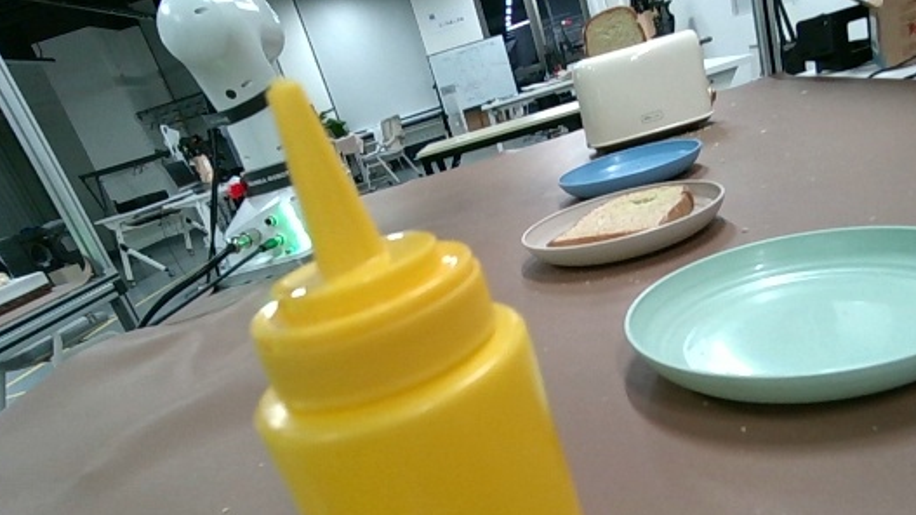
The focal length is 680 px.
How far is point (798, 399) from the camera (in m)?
0.29
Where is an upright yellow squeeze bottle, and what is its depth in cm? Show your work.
Location: (428, 500)
Edges: (281, 473), (544, 393)
Size in pixels = √((544 − 281)² + (473 − 393)²) = 275 px
Physical size ≈ 4.3 cm
Distance from the camera = focal length × physical size ÷ size in pixels = 680 × 4.3 ÷ 275 = 10.6 cm
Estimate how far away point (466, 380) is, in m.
0.10
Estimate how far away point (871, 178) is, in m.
0.62
